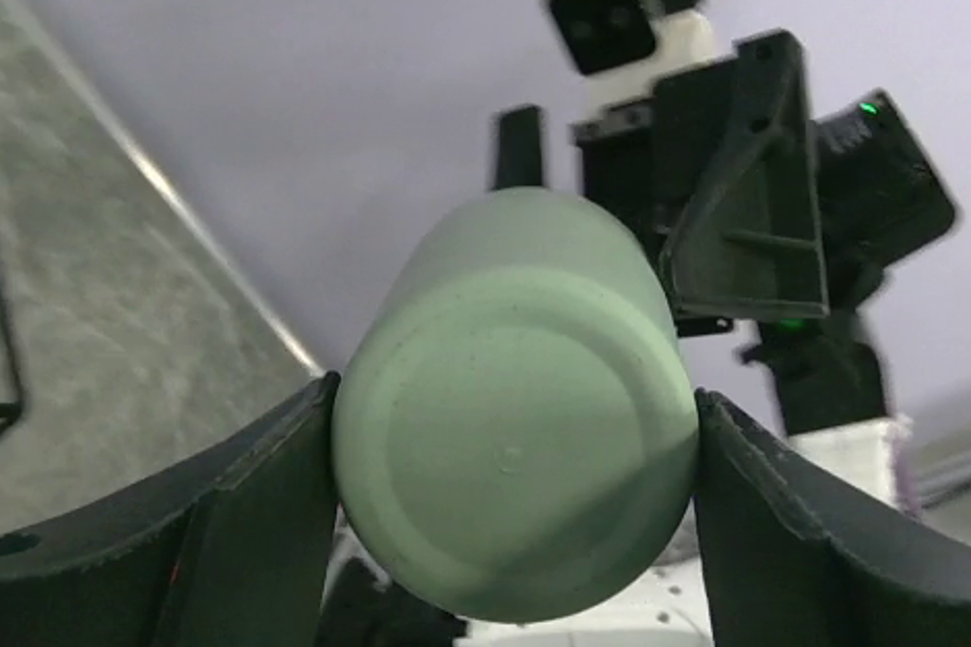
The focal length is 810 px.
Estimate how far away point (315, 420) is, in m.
0.126
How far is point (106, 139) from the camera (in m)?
0.702
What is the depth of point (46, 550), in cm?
7.5
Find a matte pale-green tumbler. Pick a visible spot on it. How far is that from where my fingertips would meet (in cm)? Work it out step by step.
Where the fingertips would meet: pixel (522, 403), depth ≈ 14.9 cm
Matte pale-green tumbler: pixel (513, 416), depth ≈ 12.8 cm
Forward = object depth - fingertip depth = 12.8 - 14.9 = -2.1 cm
Right of the fingertips ≈ -0.1 cm
Down from the fingertips ≈ 0.0 cm
Total distance = √(forward² + right² + down²) = √((-2.1)² + (-0.1)² + 0.0²) = 2.1 cm
